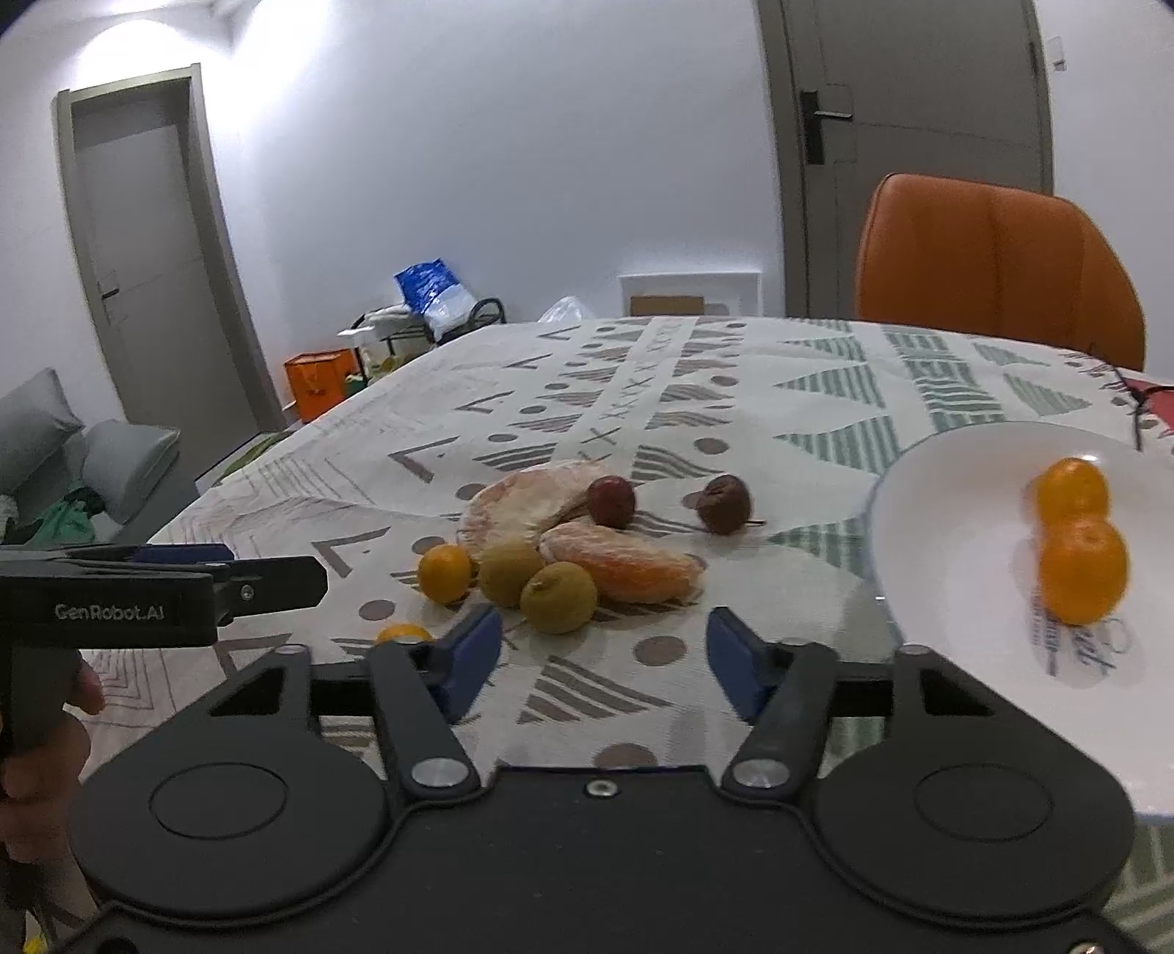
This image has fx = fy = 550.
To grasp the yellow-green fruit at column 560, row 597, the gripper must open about 2.9 cm.
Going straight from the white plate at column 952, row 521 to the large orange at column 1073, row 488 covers 6.2 cm.
